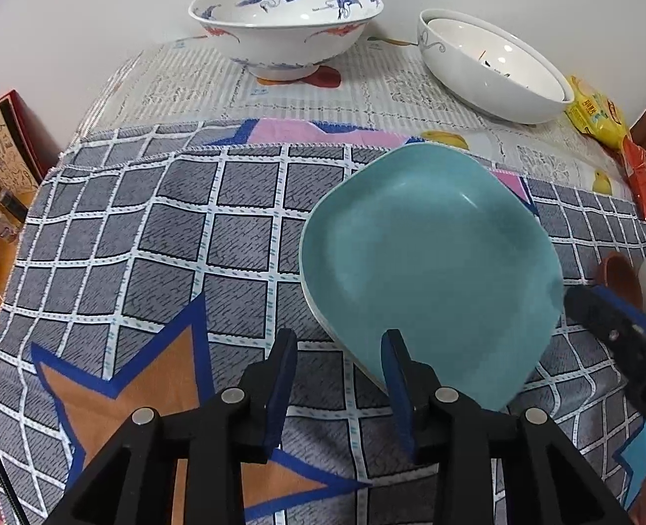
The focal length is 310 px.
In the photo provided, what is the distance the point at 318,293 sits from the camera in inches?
5.62

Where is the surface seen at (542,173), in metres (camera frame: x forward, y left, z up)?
(0.236, -0.216, 0.089)

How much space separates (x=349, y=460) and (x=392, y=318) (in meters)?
0.08

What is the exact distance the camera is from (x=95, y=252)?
0.526ft

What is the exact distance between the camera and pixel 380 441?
135 millimetres

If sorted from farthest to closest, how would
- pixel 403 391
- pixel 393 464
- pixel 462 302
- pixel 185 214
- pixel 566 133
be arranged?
pixel 566 133
pixel 185 214
pixel 462 302
pixel 393 464
pixel 403 391

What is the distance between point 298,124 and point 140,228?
0.450 feet

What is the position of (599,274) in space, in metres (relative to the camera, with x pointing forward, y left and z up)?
(0.175, -0.228, -0.010)

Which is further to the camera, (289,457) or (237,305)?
(237,305)

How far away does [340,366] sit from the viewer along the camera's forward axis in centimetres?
15.8

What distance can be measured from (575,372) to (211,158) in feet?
0.99

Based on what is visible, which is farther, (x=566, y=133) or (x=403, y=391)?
(x=566, y=133)

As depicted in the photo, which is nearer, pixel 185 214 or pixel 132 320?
pixel 132 320

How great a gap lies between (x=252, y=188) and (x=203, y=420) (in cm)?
15.1

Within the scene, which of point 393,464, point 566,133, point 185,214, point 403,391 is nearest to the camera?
point 403,391

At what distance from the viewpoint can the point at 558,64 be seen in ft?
1.01

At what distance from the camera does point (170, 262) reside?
0.525 ft

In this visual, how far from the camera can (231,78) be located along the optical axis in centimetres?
25.6

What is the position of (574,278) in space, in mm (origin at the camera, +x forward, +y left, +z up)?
(194, -214, -14)

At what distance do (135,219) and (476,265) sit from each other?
0.21 m

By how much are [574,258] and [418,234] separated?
0.17 m

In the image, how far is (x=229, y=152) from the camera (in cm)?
19.7

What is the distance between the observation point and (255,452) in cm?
6.4
